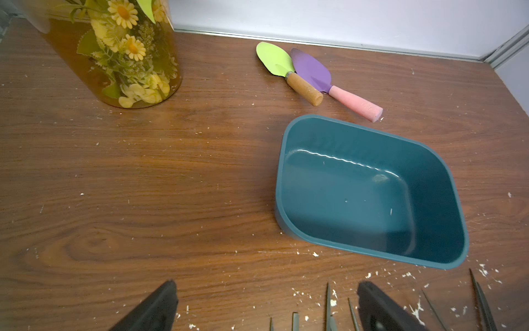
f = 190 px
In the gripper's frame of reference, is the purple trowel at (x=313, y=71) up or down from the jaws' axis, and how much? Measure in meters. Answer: The gripper should go 0.101 meters up.
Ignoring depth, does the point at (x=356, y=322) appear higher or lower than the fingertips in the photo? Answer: The point at (x=356, y=322) is lower in the photo.
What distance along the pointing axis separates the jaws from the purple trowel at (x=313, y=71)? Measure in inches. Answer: Looks like 14.8 inches.
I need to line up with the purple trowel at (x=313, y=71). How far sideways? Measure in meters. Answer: 0.101 meters right, approximately.
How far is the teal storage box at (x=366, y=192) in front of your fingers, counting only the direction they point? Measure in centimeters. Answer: Something like 19.6 centimeters.
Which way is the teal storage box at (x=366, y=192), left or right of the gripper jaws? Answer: For the teal storage box at (x=366, y=192), it's right.
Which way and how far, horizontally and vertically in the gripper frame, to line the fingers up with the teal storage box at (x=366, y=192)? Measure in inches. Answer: You'd move 6.5 inches right and 2.5 inches down.
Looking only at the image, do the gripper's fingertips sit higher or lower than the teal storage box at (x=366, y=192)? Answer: In the image, the gripper's fingertips appear lower than the teal storage box at (x=366, y=192).
